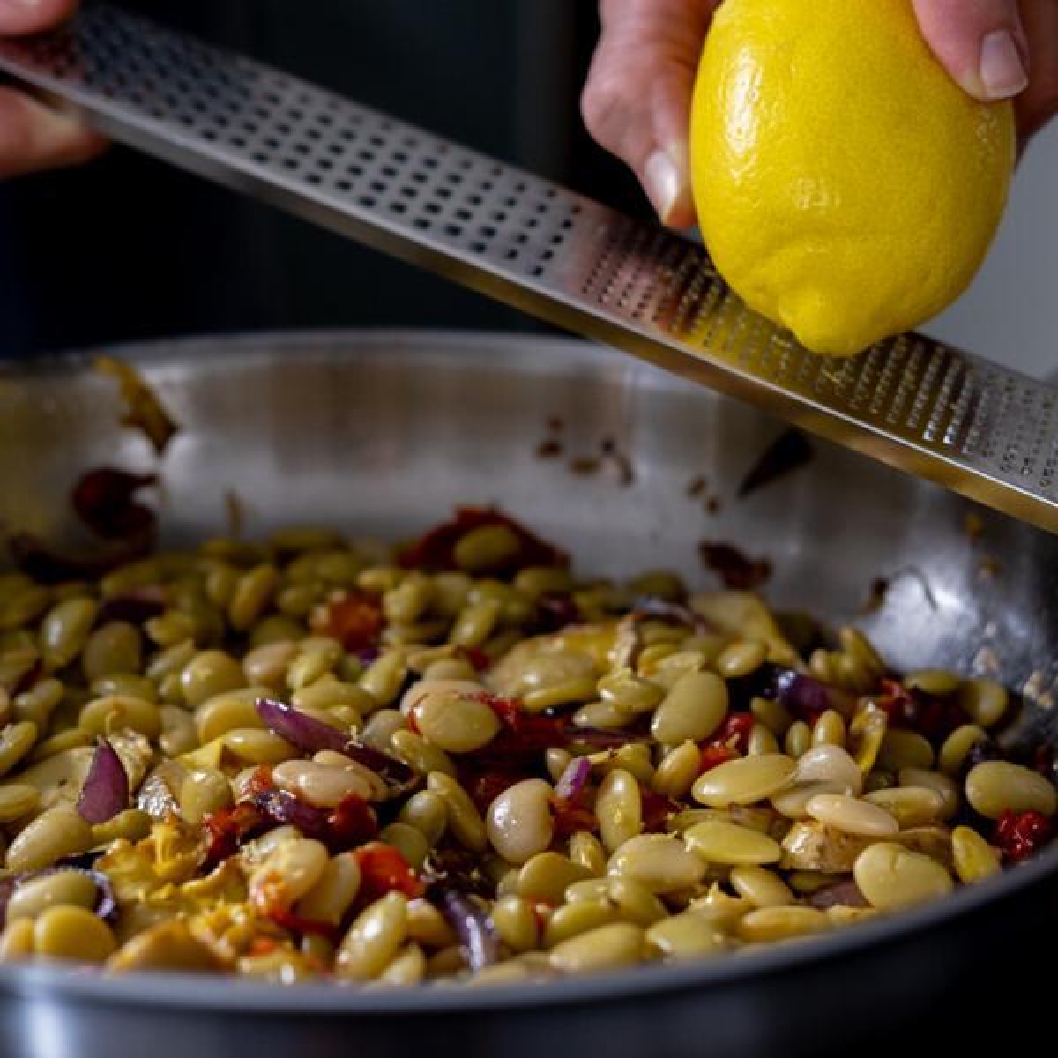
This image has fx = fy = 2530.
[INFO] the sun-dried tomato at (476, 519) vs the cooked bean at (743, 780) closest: the cooked bean
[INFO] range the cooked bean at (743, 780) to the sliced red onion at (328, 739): 0.076 m
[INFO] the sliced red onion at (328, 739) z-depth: 0.465 m
